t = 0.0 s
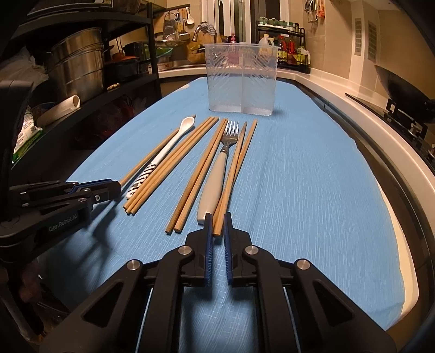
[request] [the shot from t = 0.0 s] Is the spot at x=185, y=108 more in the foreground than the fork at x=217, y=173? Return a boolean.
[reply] False
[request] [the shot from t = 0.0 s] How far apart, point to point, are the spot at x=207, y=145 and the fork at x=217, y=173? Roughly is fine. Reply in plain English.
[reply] 7 cm
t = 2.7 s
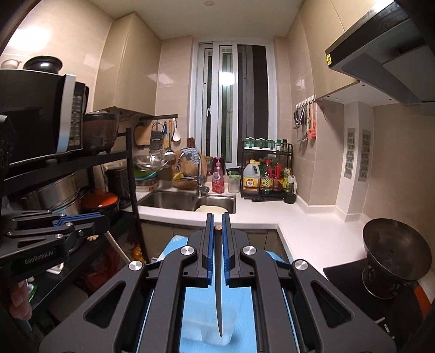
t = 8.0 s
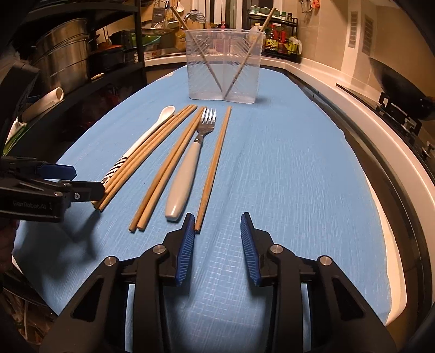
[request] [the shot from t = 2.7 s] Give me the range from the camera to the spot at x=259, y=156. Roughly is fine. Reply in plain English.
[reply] About 130 cm.
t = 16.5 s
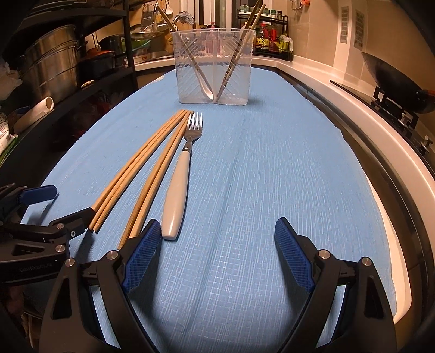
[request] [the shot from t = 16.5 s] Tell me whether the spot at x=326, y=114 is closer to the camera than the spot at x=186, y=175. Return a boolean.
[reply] False
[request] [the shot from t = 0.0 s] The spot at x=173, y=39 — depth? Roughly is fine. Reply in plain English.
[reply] Its depth is about 102 cm.
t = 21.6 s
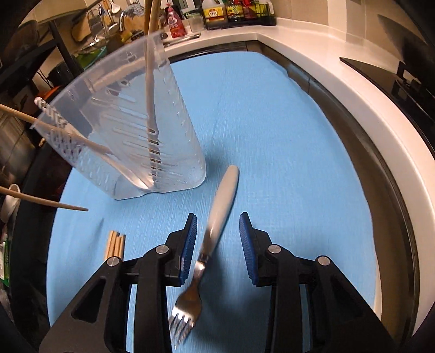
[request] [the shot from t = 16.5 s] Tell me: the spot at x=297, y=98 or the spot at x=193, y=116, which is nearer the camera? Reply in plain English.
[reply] The spot at x=193, y=116 is closer to the camera.
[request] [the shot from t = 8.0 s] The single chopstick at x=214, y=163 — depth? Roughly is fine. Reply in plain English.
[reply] Depth: 18 cm.
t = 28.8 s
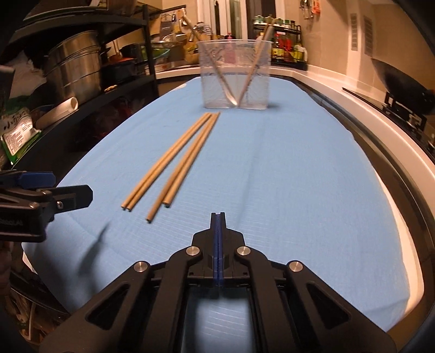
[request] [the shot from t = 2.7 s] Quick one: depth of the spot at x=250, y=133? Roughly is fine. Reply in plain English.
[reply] About 140 cm.
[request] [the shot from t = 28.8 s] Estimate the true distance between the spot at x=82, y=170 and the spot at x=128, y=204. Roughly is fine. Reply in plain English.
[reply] It's about 14 cm.
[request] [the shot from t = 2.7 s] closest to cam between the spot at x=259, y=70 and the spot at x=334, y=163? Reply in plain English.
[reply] The spot at x=334, y=163 is closer.
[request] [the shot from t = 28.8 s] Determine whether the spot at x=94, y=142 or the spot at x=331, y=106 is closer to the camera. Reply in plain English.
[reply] Should be the spot at x=331, y=106.
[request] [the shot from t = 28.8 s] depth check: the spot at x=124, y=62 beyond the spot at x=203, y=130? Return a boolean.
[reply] True
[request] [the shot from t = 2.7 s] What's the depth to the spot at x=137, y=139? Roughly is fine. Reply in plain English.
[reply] Somewhere near 139 cm.
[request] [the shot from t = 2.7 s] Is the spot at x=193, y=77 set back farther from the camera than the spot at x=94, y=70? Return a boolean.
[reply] True
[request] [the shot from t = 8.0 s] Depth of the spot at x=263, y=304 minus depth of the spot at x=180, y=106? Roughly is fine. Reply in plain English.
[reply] That's about -21 cm.
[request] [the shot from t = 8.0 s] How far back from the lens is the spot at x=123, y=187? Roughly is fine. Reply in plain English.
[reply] Close to 15 cm.
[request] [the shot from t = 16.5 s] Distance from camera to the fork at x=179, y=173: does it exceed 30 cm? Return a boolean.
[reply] False
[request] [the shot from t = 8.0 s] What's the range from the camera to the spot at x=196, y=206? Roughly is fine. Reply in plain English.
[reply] It's 14 cm away.
